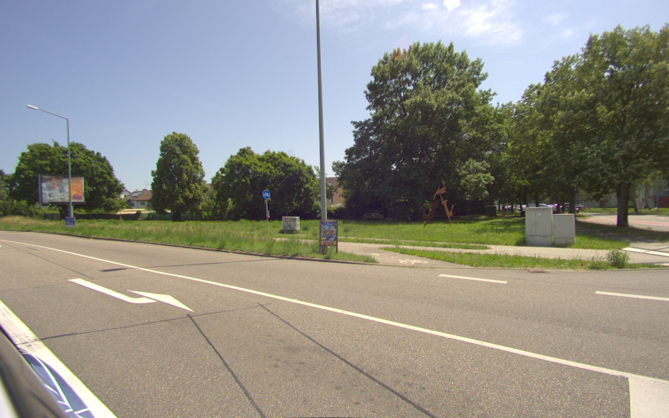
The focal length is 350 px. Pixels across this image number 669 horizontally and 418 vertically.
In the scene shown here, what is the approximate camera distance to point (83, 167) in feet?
212

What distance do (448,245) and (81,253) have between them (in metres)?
15.4

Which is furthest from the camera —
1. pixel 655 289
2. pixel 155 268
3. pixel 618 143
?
pixel 618 143

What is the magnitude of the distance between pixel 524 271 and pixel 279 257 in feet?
24.1

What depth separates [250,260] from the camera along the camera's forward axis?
11372 mm

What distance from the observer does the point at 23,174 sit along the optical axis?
60.0 meters

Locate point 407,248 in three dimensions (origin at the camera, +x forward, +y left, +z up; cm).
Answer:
(1377, -308, -156)

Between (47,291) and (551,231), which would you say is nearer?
(47,291)

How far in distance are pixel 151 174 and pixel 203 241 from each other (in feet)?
154

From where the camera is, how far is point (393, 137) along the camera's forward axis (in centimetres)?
3798

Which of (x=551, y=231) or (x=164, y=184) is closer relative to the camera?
(x=551, y=231)

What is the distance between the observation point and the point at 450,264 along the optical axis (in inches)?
388

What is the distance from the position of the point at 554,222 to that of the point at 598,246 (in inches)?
69.4

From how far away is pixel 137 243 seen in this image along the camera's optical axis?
62.5 feet

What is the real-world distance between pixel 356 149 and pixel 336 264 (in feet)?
109

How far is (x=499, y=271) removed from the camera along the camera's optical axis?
8.80 metres

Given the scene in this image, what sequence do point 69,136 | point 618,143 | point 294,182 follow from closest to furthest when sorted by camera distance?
point 618,143, point 69,136, point 294,182

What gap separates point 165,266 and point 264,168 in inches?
1492

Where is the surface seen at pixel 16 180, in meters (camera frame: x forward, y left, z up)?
(61.95, 55.79, 4.80)

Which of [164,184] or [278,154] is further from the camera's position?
[164,184]

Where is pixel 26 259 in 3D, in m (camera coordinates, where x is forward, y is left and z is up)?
(12.44, 10.84, -1.79)

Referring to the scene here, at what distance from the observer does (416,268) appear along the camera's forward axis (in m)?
9.46

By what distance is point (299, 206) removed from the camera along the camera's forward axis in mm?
48255
